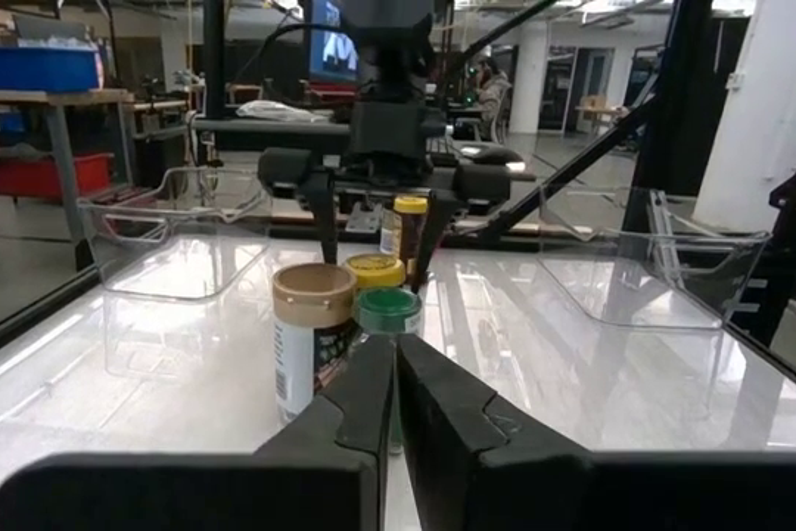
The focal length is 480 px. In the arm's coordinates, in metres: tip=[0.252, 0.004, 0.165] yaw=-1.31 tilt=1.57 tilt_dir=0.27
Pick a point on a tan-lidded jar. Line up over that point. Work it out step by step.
Tan-lidded jar: at (314, 286)
Going straight down, the gripper lands: below the picture
Offset right in the picture ≈ -0.033 m
Offset up in the picture ≈ 0.197 m
Picture right, in the arm's axes = (cos(yaw), sin(yaw)) = (cos(-1.31), sin(-1.31)) = (0.258, -0.966)
Picture up, in the arm's axes = (-sin(yaw), cos(yaw)) = (0.966, 0.258)
Move = offset right × picture right + offset up × picture up = -0.033 × (0.258, -0.966) + 0.197 × (0.966, 0.258) = (0.182, 0.083) m
New position = tip + move = (0.252, 0.004) + (0.182, 0.083) = (0.434, 0.087) m
Distance to move = √(0.182² + 0.083²) = 0.200 m
Lined up before moving (within 0.02 m)? 0.200 ≥ 0.02, so no
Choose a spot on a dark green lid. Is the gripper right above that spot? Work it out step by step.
Dark green lid: at (386, 314)
Going straight down, the gripper lands: below the picture
Offset right in the picture ≈ 0.011 m
Offset up in the picture ≈ 0.147 m
Picture right, in the arm's axes = (cos(yaw), sin(yaw)) = (cos(-1.31), sin(-1.31)) = (0.258, -0.966)
Picture up, in the arm's axes = (-sin(yaw), cos(yaw)) = (0.966, 0.258)
Move = offset right × picture right + offset up × picture up = 0.011 × (0.258, -0.966) + 0.147 × (0.966, 0.258) = (0.145, 0.027) m
New position = tip + move = (0.252, 0.004) + (0.145, 0.027) = (0.397, 0.031) m
Distance to move = √(0.145² + 0.027²) = 0.147 m
Lined up (within 0.02 m)? 0.147 ≥ 0.02, so no
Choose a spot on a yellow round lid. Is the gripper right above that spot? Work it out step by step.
Yellow round lid: at (378, 270)
Going straight down, the gripper lands: below the picture
Offset right in the picture ≈ 0.010 m
Offset up in the picture ≈ 0.219 m
Picture right, in the arm's axes = (cos(yaw), sin(yaw)) = (cos(-1.31), sin(-1.31)) = (0.258, -0.966)
Picture up, in the arm's axes = (-sin(yaw), cos(yaw)) = (0.966, 0.258)
Move = offset right × picture right + offset up × picture up = 0.010 × (0.258, -0.966) + 0.219 × (0.966, 0.258) = (0.214, 0.047) m
New position = tip + move = (0.252, 0.004) + (0.214, 0.047) = (0.466, 0.051) m
Distance to move = √(0.214² + 0.047²) = 0.219 m
Lined up (within 0.02 m)? 0.219 ≥ 0.02, so no
